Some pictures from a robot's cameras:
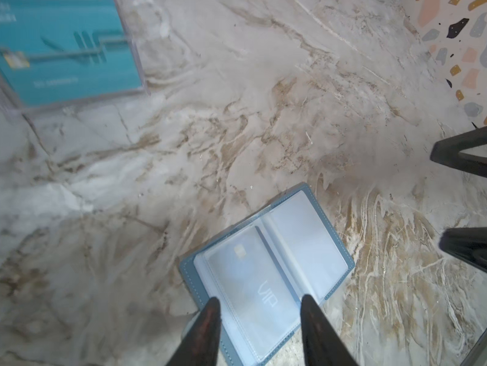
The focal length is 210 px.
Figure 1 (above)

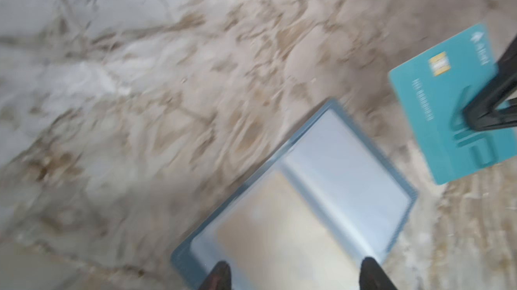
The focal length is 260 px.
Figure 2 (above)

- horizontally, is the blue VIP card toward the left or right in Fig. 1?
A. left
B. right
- A
